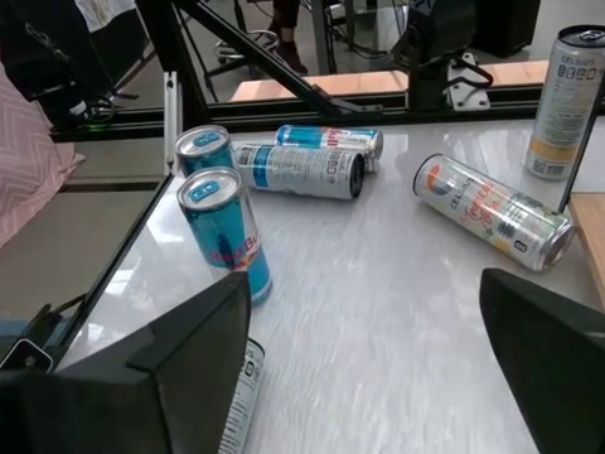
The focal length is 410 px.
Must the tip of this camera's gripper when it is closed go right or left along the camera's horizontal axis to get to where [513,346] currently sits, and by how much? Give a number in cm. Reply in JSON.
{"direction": "right", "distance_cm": 3.0}

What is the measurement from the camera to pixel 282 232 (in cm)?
47.5

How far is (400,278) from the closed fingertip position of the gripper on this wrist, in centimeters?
30.1

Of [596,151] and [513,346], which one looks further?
[596,151]

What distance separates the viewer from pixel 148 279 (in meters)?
0.46

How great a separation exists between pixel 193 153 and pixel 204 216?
0.08m

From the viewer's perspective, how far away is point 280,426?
316mm

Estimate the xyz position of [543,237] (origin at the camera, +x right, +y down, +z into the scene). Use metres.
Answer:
(0.210, 0.009, 0.342)

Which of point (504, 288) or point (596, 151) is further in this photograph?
point (596, 151)

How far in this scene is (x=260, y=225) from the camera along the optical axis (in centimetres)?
49.1

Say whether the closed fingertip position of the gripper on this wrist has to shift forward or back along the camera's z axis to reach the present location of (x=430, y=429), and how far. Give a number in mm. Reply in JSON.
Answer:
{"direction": "forward", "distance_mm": 185}

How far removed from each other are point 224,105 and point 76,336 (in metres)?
0.42

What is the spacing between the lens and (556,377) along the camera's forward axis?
0.07m

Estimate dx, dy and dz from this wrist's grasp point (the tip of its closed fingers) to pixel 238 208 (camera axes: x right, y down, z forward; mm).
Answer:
(-67, -32, 219)

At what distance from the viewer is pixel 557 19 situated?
2673 mm

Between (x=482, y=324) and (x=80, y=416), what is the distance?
0.36 m

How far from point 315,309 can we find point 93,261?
1594mm

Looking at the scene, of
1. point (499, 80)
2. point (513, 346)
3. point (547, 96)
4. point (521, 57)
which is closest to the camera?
point (513, 346)

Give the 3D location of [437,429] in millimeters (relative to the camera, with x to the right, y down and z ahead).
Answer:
(99, 148, 293)

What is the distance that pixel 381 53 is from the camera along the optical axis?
225.8 centimetres

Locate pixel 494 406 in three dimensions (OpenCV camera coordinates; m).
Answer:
(0.144, 0.134, 0.296)

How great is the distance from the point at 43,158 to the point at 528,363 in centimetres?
254.4

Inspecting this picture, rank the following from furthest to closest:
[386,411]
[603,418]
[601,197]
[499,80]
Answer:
[499,80] > [601,197] > [386,411] > [603,418]

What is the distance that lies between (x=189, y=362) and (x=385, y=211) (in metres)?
0.42

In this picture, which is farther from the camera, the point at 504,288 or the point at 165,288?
the point at 165,288

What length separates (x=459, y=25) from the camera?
0.50 metres

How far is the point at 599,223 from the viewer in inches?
13.60
